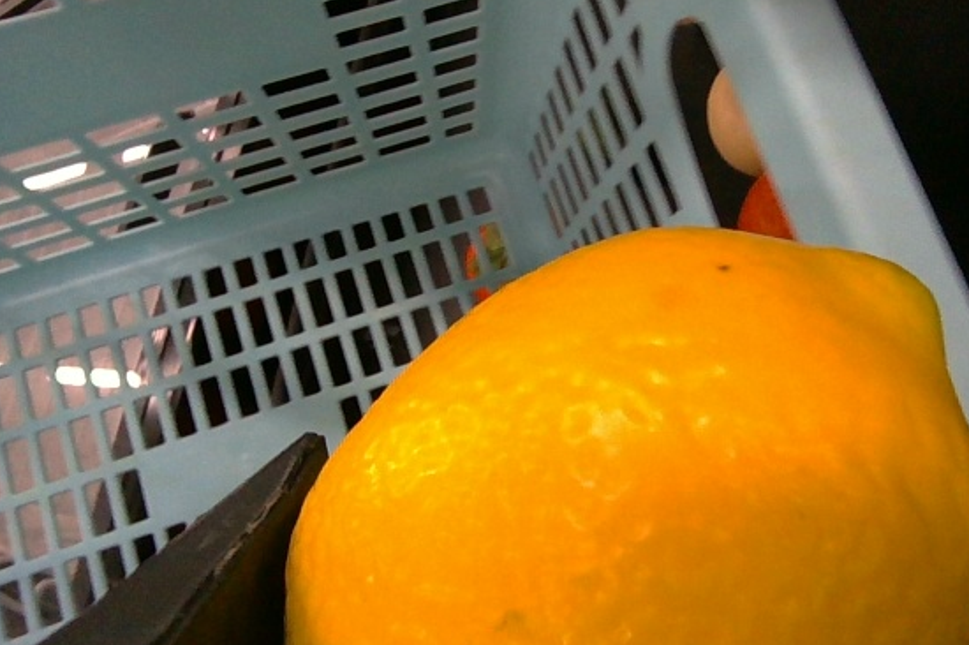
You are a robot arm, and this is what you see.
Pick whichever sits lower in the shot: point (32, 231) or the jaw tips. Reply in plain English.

In the shot, the jaw tips appear lower than point (32, 231).

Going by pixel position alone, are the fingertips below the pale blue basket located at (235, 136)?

Yes.

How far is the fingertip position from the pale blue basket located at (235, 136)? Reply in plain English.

The pale blue basket located at (235, 136) is located 20.6 centimeters from the end effector's fingertips.

